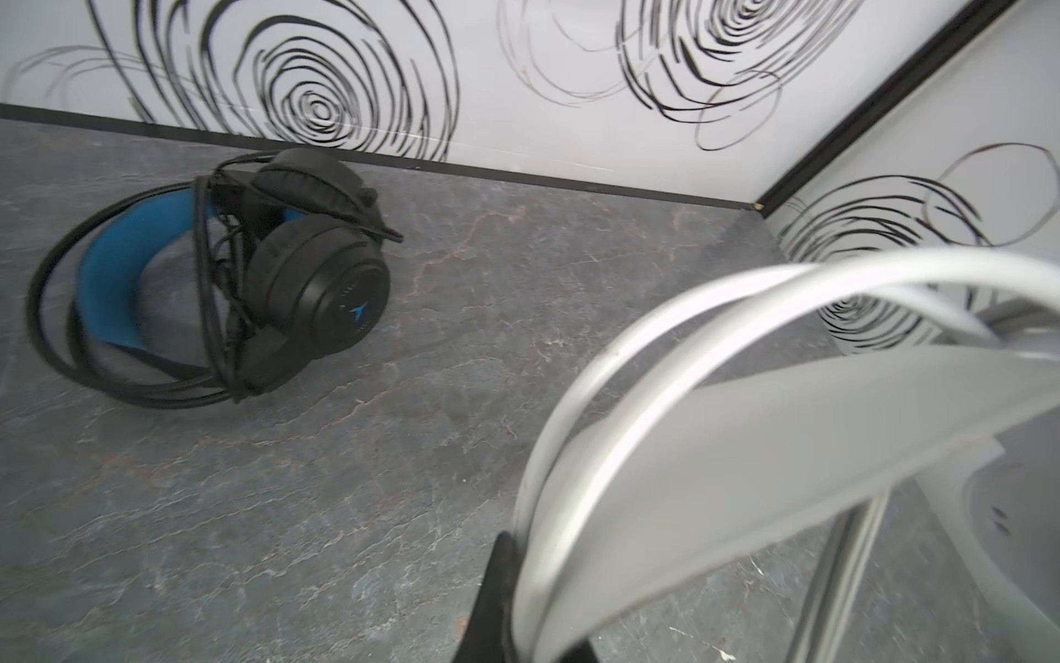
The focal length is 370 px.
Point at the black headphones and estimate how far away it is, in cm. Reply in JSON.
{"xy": [296, 268], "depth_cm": 24.1}
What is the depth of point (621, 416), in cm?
6.2
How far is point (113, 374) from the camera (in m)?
0.262
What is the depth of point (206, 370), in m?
0.239
